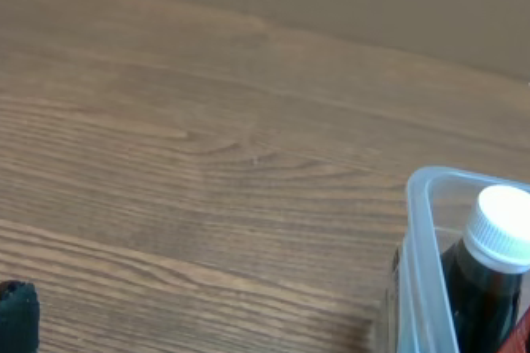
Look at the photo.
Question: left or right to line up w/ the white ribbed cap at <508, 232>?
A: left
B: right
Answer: B

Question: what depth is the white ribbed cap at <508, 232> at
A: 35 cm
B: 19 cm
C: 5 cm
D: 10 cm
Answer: B

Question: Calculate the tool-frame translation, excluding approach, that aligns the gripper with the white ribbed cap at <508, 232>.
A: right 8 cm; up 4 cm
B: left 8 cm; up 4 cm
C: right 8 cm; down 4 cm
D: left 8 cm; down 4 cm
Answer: C

